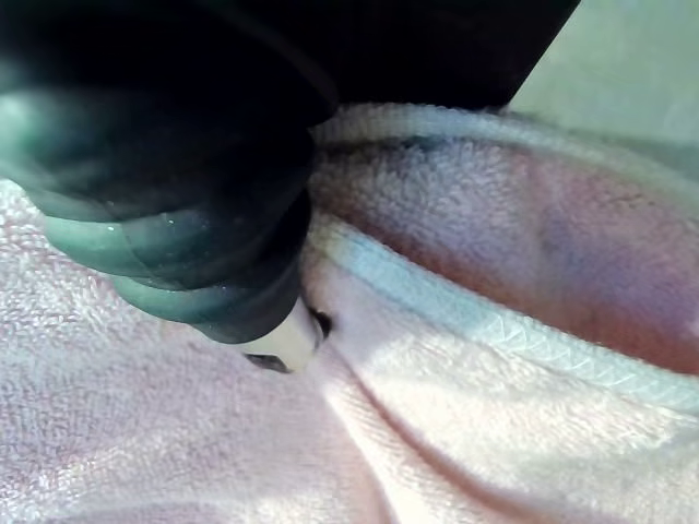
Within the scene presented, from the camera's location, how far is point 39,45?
0.037m

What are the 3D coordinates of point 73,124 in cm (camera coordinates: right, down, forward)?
(-3.4, -1.9, 4.2)

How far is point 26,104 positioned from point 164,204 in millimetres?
20

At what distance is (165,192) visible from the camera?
5.3 cm

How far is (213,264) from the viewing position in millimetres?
62

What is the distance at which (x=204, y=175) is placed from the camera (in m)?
0.054

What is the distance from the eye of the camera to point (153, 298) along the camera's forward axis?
63mm

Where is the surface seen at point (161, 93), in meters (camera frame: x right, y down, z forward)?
(-0.023, -0.024, 0.043)

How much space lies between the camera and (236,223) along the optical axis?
0.060 meters

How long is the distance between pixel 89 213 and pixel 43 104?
1.8 cm

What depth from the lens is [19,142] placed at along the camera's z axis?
0.044 m

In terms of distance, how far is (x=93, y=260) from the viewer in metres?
0.060

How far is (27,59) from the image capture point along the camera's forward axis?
38 mm

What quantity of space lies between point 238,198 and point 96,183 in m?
0.021

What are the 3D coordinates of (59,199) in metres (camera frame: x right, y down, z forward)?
(-0.044, -0.012, 0.051)
